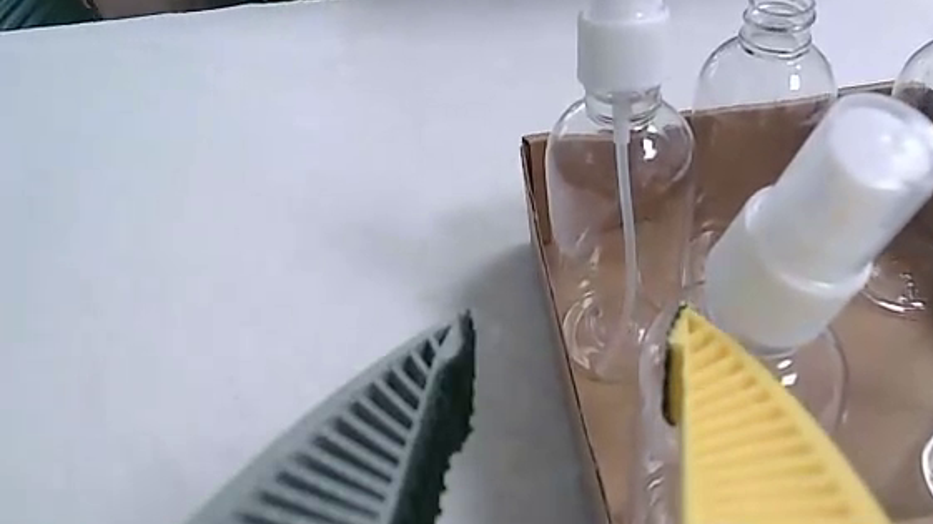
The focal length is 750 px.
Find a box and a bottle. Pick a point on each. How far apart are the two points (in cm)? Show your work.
Box: pixel (903, 360), depth ~ 25.7 cm
Bottle: pixel (619, 145), depth ~ 20.1 cm
Offset in the image plane ~ 12.6 cm
Depth offset = 25.7 - 20.1 = 5.6 cm
Straight-line distance = sqrt(offset in the image plane**2 + depth offset**2) = sqrt(12.6**2 + 5.6**2) = 13.8 cm
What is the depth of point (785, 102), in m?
0.224
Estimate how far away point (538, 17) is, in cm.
45.3
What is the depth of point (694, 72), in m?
0.402
